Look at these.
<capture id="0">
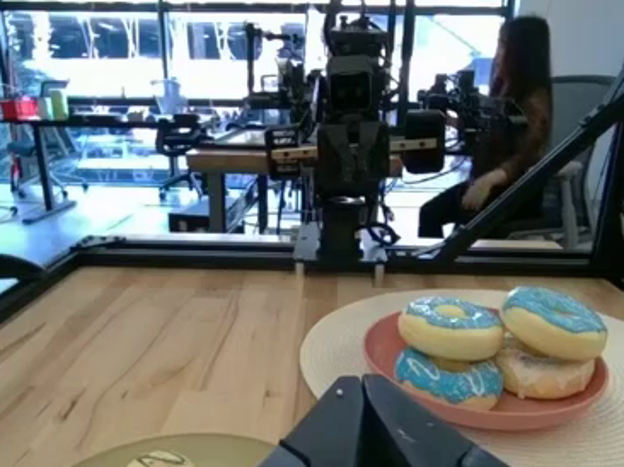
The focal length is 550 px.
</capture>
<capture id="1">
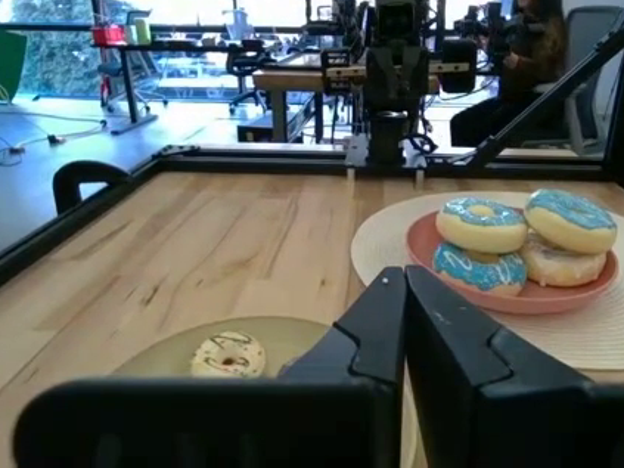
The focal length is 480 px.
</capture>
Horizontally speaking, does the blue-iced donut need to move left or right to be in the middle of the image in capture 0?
left
